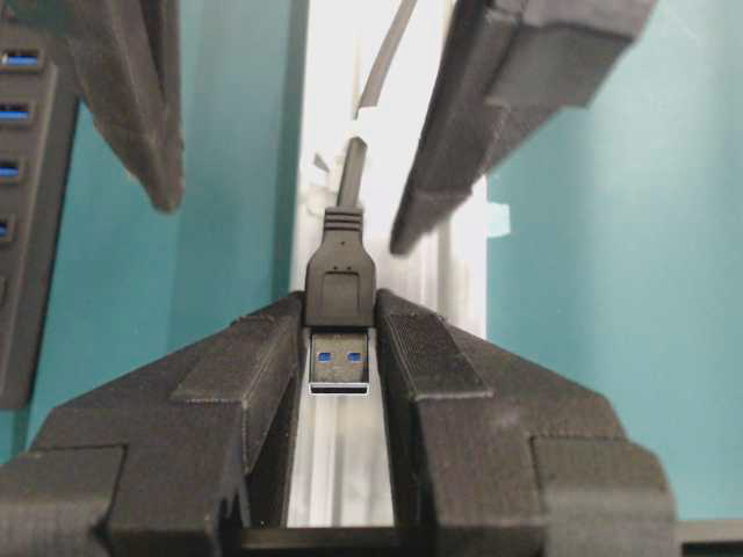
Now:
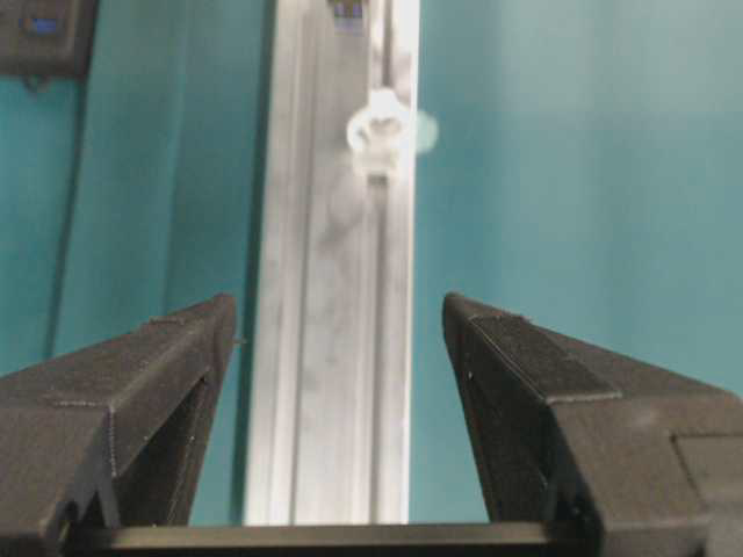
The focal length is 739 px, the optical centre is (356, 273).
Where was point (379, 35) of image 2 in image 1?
hidden
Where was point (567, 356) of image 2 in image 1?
on the gripper
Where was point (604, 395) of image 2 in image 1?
on the gripper
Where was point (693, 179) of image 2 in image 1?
out of view
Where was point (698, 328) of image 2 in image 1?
out of view
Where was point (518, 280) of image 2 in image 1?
out of view
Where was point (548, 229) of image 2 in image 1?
out of view
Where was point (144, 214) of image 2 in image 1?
out of view
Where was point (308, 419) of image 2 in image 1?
out of view
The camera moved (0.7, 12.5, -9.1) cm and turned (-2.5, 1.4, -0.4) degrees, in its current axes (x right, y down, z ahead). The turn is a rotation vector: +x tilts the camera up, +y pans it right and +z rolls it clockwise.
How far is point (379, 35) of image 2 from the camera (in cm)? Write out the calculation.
In image 1: hidden, so can't triangulate
Depth ≈ 31.7 cm
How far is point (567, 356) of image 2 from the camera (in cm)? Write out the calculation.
In image 1: it moves with the camera, so can't triangulate
Depth ≈ 10.5 cm
